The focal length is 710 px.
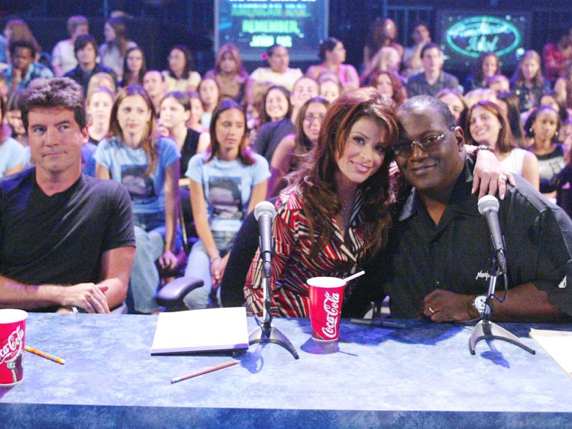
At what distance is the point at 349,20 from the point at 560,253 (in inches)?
301

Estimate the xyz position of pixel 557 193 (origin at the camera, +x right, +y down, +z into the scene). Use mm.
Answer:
(1680, -130, 4419)

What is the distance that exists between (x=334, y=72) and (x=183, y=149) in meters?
2.43

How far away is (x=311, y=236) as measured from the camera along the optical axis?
225 cm

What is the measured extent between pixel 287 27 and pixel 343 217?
6817 mm

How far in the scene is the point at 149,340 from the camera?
71.8 inches

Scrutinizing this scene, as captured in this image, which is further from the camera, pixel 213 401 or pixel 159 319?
pixel 159 319

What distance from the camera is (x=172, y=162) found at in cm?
420

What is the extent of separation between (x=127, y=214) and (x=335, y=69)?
17.3ft

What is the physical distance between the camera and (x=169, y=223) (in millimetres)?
4084

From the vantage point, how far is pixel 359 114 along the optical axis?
218cm

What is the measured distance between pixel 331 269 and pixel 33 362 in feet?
3.32

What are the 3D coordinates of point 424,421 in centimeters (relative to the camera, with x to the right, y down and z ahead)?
(27, 41, 140)

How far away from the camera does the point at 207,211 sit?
13.8 feet

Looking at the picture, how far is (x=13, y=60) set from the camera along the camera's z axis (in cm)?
718

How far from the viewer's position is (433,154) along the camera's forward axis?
2.13 m

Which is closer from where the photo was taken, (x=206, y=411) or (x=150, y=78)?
(x=206, y=411)

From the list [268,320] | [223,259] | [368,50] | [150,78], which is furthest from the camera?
[368,50]

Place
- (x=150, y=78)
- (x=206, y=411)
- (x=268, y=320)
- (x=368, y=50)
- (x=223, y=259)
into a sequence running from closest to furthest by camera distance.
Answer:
1. (x=206, y=411)
2. (x=268, y=320)
3. (x=223, y=259)
4. (x=150, y=78)
5. (x=368, y=50)

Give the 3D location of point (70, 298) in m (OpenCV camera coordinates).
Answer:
(-0.72, 0.28, 2.35)

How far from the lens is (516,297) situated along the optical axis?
80.5 inches

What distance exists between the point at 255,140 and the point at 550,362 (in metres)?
3.74

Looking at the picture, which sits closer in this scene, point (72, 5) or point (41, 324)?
point (41, 324)
